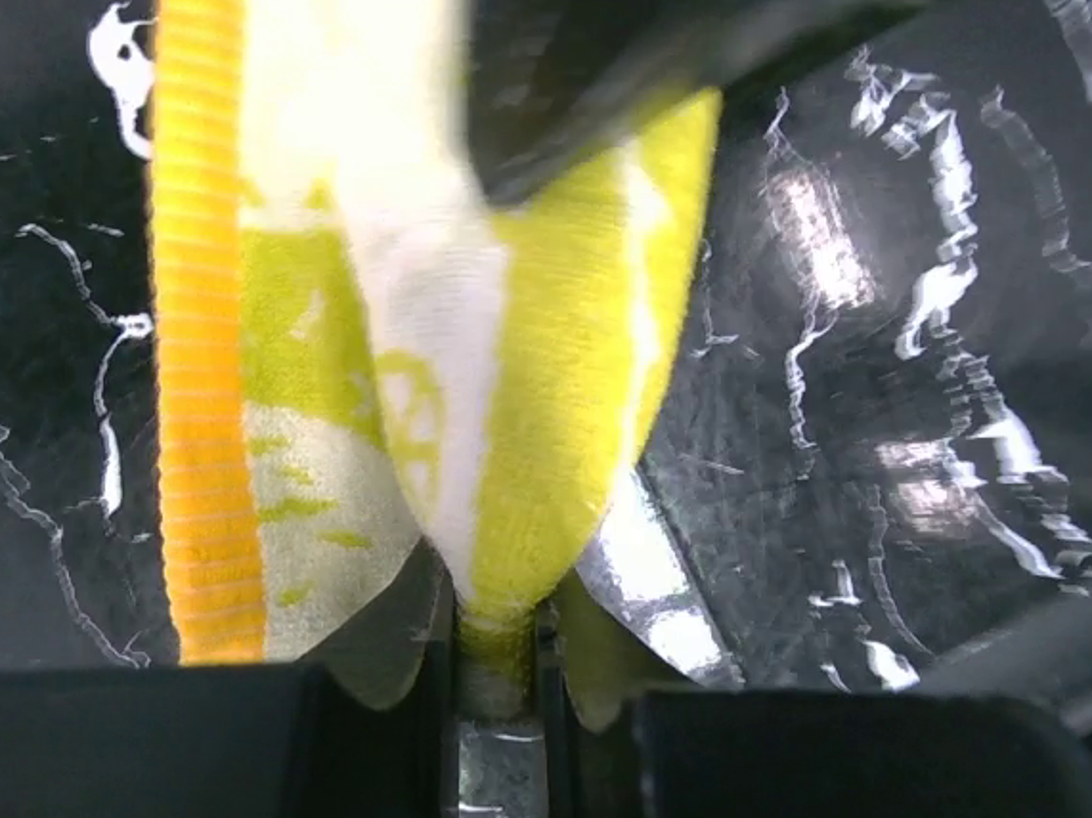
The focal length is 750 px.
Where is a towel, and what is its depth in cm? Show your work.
Location: (402, 362)
Edge pixels: (158, 319), (673, 347)
Apparent span = √((673 − 158)² + (347 − 319)²) = 516 px
True span ≈ 8.9 cm
Depth = focal length × true span / apparent span = 750 × 8.9 / 516 = 12.9 cm
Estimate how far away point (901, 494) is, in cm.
16.4
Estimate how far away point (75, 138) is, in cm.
14.5
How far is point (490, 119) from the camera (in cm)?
10.9
